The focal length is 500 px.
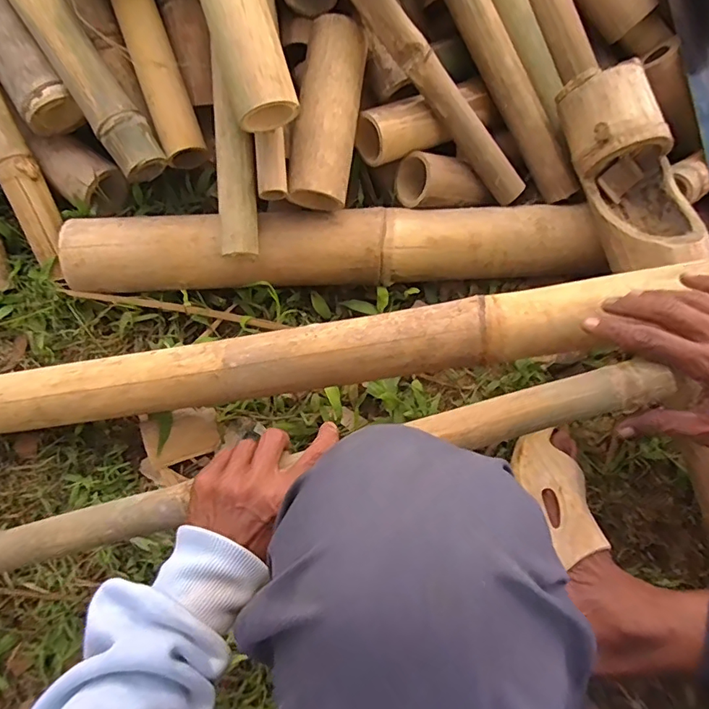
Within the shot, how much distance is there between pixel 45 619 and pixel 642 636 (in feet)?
1.916

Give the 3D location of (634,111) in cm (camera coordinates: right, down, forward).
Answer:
(27.8, -24.2, 50.0)

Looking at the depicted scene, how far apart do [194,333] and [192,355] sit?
0.418 ft

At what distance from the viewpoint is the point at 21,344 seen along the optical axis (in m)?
0.598

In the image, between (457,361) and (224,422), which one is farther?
(224,422)

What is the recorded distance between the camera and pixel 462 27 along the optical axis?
1.848 ft

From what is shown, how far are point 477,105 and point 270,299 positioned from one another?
0.339m

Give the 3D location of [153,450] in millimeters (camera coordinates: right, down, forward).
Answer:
(-225, 107, 562)

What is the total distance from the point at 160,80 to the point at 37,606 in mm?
570

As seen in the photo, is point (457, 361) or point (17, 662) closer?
point (457, 361)

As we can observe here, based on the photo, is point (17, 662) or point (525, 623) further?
point (17, 662)

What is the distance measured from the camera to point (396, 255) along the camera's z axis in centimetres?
56.4

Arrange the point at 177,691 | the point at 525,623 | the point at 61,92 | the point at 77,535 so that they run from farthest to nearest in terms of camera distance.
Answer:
1. the point at 61,92
2. the point at 77,535
3. the point at 177,691
4. the point at 525,623

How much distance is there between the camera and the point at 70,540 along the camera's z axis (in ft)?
1.402

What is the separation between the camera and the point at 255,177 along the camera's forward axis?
51.8 cm

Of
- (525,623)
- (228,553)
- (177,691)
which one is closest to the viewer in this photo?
(525,623)

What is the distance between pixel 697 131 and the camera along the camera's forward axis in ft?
1.882

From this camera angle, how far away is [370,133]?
1.845ft

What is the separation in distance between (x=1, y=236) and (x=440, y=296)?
1.714ft

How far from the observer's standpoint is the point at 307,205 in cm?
56.8

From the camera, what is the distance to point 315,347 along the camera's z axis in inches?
18.40

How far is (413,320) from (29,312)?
44.0 cm

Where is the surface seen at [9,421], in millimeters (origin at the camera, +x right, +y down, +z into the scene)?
(-357, 69, 518)
